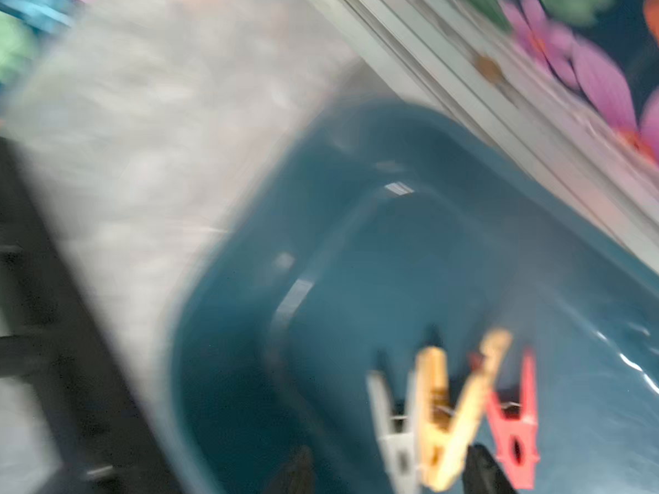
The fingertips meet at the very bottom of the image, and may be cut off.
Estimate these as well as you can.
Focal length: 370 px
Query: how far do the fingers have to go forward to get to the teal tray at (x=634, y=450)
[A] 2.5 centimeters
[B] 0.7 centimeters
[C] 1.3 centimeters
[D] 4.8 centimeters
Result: [D] 4.8 centimeters
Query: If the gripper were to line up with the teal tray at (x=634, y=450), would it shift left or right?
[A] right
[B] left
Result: [A] right
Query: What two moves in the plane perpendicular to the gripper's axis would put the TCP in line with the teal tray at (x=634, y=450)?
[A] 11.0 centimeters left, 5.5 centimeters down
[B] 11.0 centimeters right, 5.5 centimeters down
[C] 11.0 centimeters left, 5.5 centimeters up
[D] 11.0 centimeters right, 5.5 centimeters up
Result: [B] 11.0 centimeters right, 5.5 centimeters down
